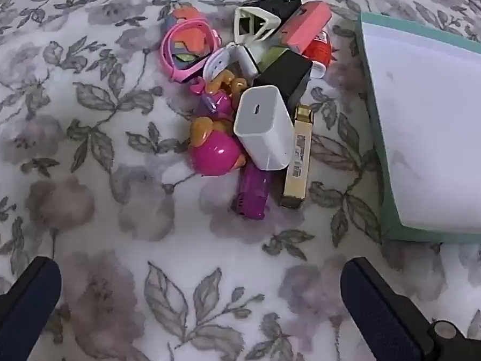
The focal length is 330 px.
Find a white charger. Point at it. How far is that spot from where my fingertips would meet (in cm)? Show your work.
Where the fingertips would meet: pixel (198, 252), depth ≈ 13.1 cm
White charger: pixel (261, 124), depth ≈ 20.0 cm
Ahead = object depth − fingertip depth = 20.0 − 13.1 = 6.9 cm
Right of the fingertips ≈ 3.9 cm
Down from the fingertips ≈ -6.0 cm
Distance = √(ahead² + right² + down²) = √(6.9² + 3.9² + (-6.0)²) = 9.9 cm
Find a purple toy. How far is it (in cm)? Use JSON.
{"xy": [255, 182], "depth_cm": 23.2}
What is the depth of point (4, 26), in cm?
38.7
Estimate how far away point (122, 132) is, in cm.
27.4
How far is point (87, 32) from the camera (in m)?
0.34
